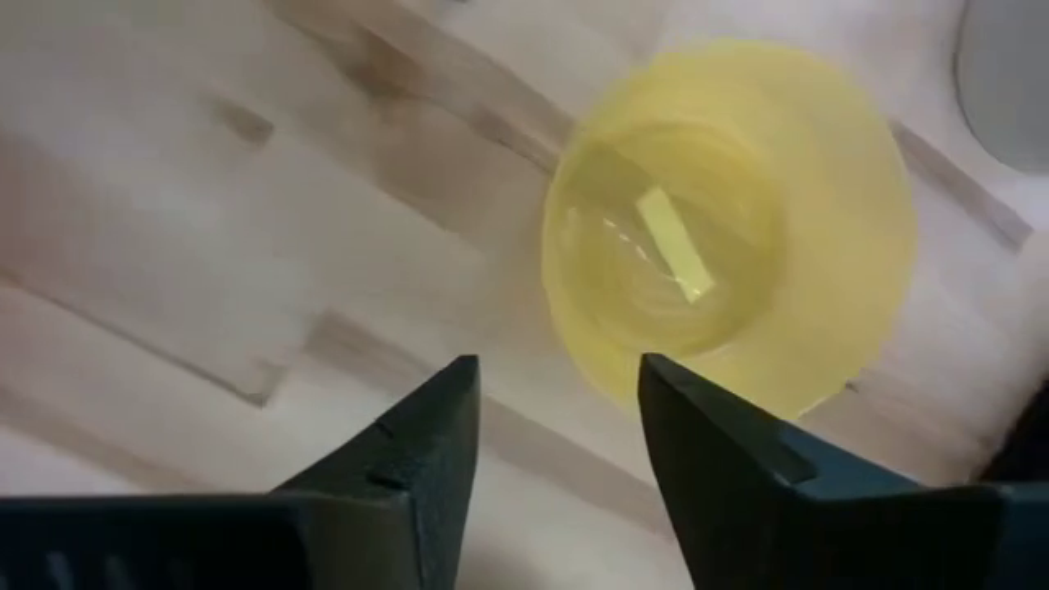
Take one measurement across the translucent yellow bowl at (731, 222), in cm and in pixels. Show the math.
Physical span ≈ 14.4 cm
Opposite edges: (545, 217), (915, 237)
Span in pixels = sqrt((915 - 545)^2 + (237 - 217)^2) = 371 px
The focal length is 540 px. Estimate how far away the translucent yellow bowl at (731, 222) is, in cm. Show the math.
Distance = focal length * physical span / span in pixels = 540 * 14.4 / 371 = 21.0 cm
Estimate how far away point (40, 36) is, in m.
0.166
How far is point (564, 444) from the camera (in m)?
0.200
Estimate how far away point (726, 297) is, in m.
0.199
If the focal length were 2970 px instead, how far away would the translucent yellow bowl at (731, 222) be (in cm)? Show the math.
Distance = focal length * physical span / span in pixels = 2970 * 14.4 / 371 = 115.3 cm
